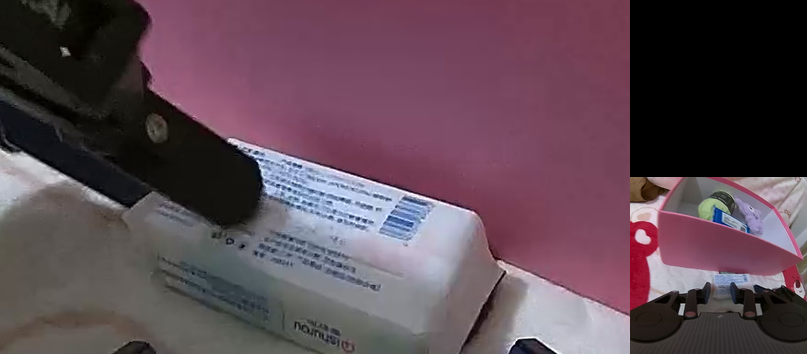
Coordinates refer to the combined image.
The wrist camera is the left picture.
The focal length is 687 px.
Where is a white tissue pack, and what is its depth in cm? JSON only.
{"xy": [331, 269], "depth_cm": 14.9}
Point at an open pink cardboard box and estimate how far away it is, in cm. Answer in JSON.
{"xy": [570, 112], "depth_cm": 13.9}
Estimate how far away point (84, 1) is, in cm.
8.8
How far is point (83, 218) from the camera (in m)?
0.189
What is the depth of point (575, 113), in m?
0.138
